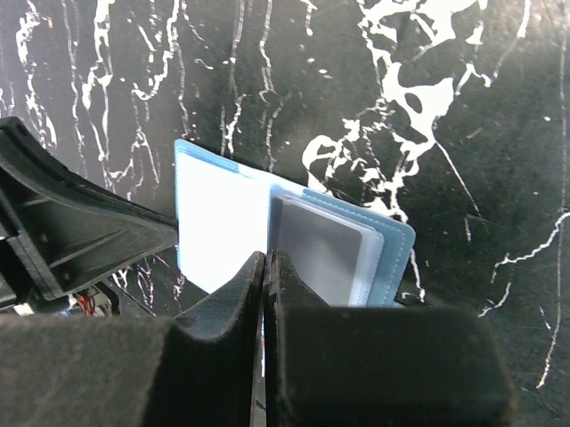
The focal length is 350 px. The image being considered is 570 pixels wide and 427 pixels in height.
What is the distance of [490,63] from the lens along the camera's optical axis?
0.388 ft

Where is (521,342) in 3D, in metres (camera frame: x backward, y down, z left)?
(-0.141, 0.051, -0.096)

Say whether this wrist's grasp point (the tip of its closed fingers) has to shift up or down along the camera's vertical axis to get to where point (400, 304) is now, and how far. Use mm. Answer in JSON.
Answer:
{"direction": "down", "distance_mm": 26}

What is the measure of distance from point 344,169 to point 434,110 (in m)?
0.046

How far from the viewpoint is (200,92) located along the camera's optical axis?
0.661 feet

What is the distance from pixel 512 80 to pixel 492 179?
3.4 centimetres

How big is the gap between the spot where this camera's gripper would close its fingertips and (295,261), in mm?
45

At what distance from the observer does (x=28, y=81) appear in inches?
12.95

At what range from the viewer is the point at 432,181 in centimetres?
14.2

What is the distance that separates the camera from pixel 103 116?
0.270 meters

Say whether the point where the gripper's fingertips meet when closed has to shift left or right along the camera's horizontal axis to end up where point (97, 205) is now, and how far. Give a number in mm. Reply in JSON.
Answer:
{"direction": "left", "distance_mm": 105}

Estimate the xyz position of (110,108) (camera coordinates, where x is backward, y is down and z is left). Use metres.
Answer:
(-0.261, -0.081, 0.131)

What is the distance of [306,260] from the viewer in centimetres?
18.6

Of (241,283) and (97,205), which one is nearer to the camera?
(241,283)

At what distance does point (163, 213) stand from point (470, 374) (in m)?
0.259

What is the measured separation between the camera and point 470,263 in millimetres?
143

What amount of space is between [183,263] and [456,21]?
209mm

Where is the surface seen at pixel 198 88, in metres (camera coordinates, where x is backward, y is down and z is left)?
(-0.202, -0.074, 0.051)

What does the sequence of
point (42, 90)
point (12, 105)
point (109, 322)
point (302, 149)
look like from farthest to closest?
point (12, 105) → point (42, 90) → point (302, 149) → point (109, 322)

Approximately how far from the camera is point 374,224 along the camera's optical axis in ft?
0.523

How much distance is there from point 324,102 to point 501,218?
0.087 metres

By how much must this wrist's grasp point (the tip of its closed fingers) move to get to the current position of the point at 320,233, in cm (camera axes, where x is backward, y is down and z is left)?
(-2.7, -0.8, -2.5)

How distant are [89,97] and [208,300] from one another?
255 mm

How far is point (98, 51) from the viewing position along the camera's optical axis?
0.248 metres

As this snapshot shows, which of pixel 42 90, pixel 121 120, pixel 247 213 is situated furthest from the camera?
pixel 42 90

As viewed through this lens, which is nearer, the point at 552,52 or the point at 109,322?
the point at 109,322

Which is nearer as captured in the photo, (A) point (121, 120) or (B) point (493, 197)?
(B) point (493, 197)
